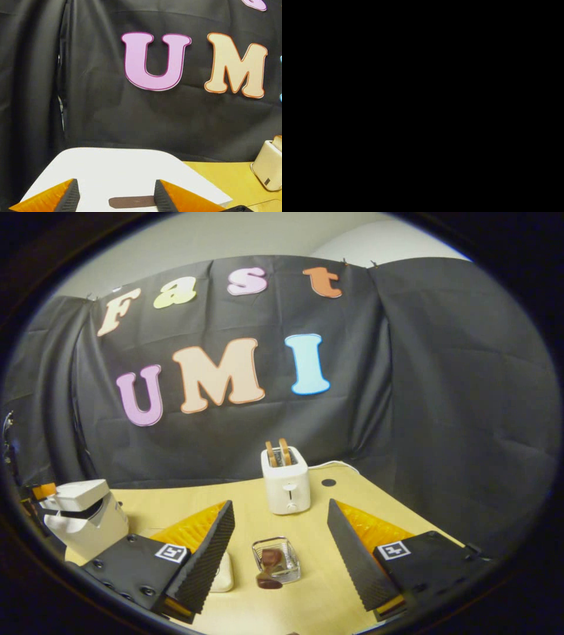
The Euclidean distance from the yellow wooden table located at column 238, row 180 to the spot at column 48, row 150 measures 815 millimetres.
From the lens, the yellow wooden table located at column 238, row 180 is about 465 millimetres away.
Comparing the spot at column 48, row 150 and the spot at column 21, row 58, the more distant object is the spot at column 48, row 150.
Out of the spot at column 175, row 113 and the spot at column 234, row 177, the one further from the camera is the spot at column 175, row 113.
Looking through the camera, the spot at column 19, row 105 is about 452 millimetres away.
